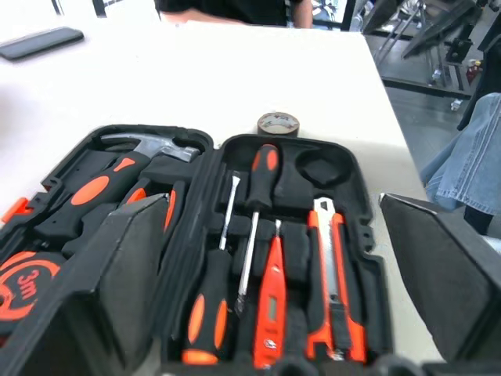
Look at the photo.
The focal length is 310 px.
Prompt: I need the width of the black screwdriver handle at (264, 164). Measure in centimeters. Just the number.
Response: 2.4

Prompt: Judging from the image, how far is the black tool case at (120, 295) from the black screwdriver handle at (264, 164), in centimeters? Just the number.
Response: 24.6

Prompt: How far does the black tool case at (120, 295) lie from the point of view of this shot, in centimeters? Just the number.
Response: 6.7

